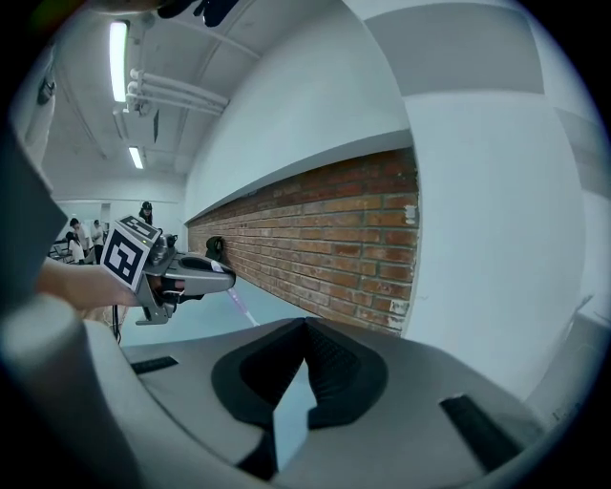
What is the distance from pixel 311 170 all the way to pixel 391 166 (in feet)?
1.122

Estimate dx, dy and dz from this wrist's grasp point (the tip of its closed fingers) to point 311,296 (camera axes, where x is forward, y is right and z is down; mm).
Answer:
(533, 35, 194)

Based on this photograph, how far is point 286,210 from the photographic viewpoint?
2.403 ft

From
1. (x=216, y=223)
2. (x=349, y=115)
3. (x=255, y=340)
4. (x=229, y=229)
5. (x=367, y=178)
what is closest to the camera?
(x=255, y=340)

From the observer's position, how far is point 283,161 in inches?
21.35

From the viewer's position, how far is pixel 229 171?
3.107ft

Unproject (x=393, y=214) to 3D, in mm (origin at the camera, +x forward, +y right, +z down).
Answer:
(411, 280, -91)

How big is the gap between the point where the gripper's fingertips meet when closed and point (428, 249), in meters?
0.263

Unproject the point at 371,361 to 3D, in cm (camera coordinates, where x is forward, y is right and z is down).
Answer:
(4.8, 2.8, 5.0)

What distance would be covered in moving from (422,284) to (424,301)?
35 millimetres

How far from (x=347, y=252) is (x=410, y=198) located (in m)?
0.282

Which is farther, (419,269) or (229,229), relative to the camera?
(229,229)

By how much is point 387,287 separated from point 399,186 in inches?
12.99

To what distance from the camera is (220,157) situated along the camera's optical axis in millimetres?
1154

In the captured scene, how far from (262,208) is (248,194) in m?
0.238

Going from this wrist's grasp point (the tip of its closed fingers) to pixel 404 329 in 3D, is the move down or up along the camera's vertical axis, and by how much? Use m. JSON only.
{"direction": "down", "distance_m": 0.232}

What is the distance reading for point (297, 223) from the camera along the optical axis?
2.249ft

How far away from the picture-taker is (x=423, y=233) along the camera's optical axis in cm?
22.6

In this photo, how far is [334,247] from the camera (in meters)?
0.558

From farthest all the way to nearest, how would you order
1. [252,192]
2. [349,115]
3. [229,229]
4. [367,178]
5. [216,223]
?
[216,223] → [229,229] → [252,192] → [367,178] → [349,115]

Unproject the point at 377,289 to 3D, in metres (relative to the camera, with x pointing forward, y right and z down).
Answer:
(0.450, 0.246, 0.160)

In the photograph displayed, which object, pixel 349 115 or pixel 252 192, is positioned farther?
pixel 252 192

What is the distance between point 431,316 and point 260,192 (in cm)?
99.4

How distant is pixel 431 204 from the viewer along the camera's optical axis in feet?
0.697

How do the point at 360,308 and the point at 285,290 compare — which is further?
the point at 285,290

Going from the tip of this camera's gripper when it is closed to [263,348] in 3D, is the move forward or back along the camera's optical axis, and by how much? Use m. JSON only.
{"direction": "back", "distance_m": 0.045}

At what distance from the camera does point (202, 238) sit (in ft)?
6.938
